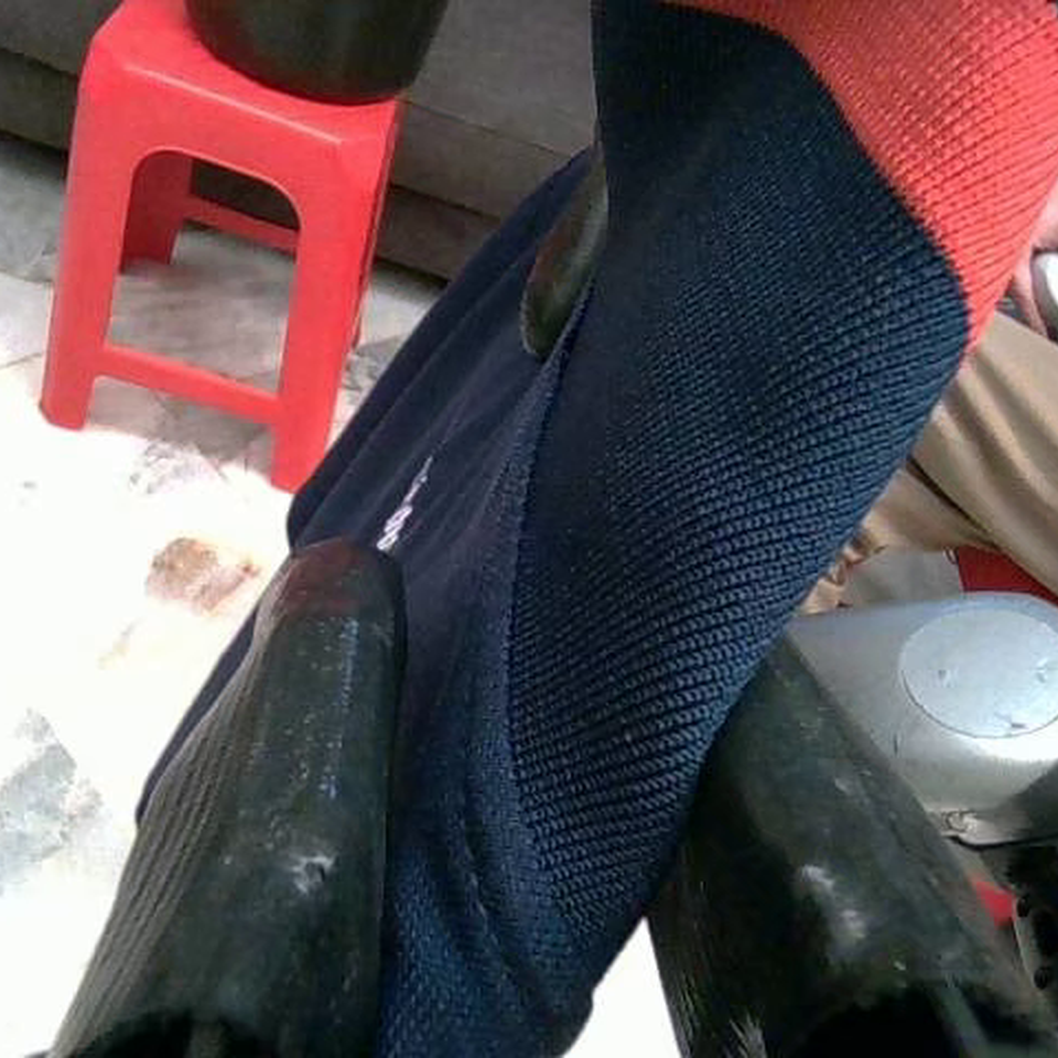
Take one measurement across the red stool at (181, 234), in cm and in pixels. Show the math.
Actual size: about 28.7 cm
Endpoints: (66, 211), (366, 271)
Size in the image = sqrt((366 - 66)^2 + (271 - 211)^2) = 306 px
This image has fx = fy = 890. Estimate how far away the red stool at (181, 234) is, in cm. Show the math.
Distance = focal length * actual size / size in the image = 890 * 28.7 / 306 = 83.5 cm
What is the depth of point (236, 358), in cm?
114.4
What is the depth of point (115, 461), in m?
1.010
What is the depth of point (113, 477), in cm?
99.6
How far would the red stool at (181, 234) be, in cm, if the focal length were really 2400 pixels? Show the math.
Distance = focal length * actual size / size in the image = 2400 * 28.7 / 306 = 225.1 cm
